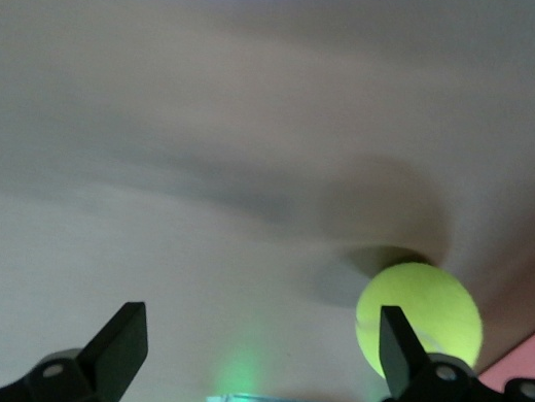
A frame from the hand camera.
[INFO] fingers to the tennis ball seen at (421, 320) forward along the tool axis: 1.9 centimeters
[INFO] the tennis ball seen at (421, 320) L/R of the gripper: Right
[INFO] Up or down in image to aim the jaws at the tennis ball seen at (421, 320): Down
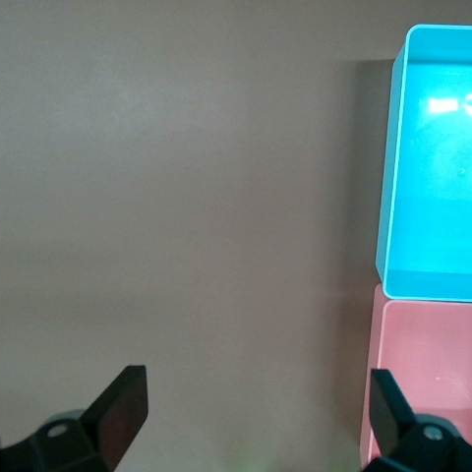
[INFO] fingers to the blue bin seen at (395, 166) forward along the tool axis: 29.7 centimeters
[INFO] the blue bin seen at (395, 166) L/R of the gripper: Right
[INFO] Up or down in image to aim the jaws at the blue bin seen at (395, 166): Up
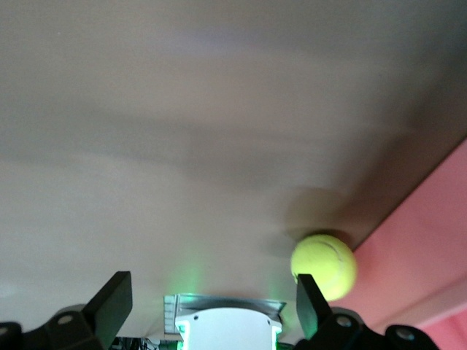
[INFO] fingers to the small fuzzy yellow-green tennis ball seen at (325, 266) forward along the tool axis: 10.8 centimeters
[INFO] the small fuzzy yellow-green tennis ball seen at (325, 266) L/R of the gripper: Right
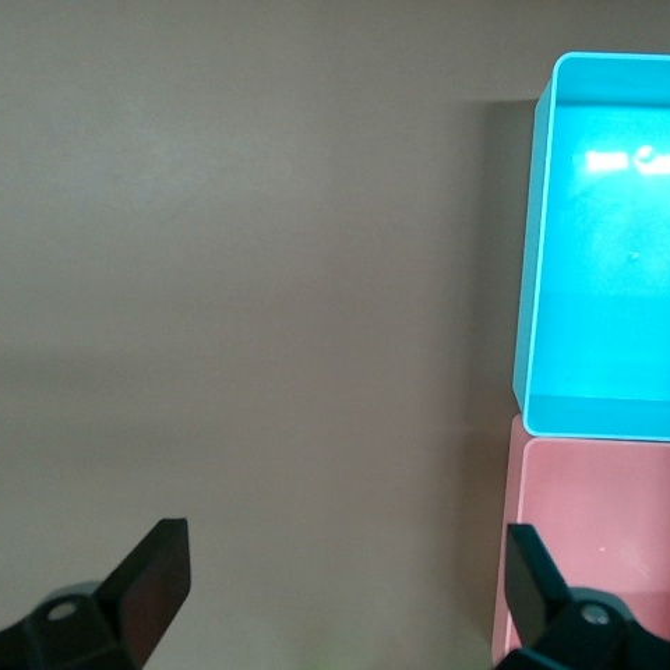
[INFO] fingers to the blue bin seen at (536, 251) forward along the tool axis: 31.1 centimeters
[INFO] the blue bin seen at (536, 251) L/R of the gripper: Right
